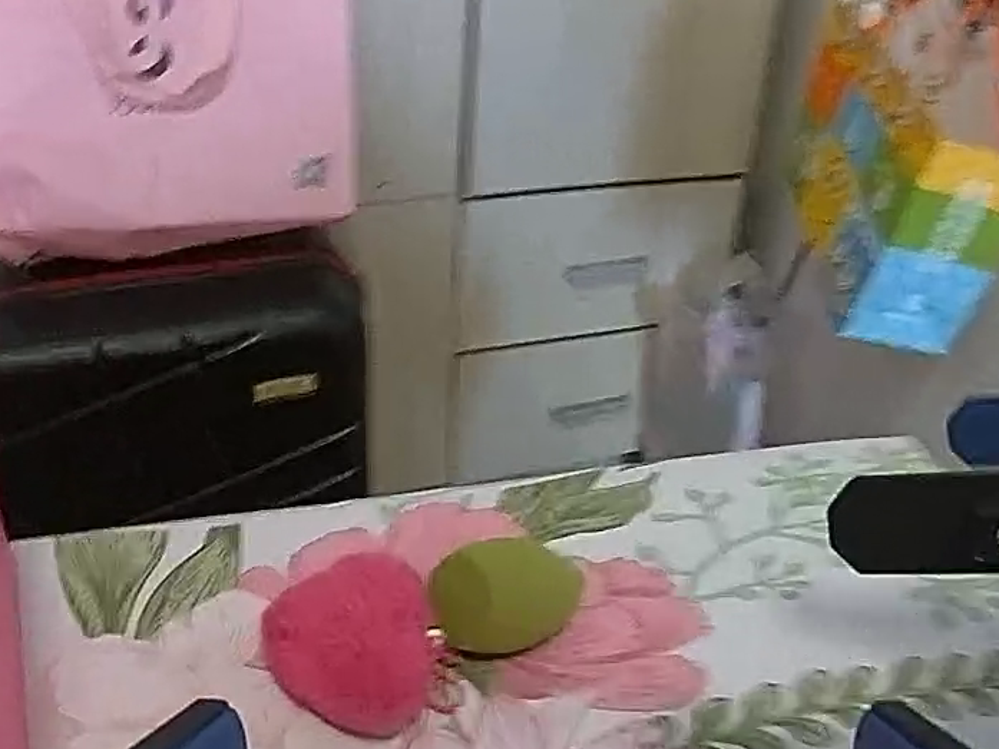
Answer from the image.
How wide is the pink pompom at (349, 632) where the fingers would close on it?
I'd estimate 2.1 in.
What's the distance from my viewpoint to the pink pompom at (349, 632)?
12.8 in from the camera.
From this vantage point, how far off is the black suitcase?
About 31.4 in.
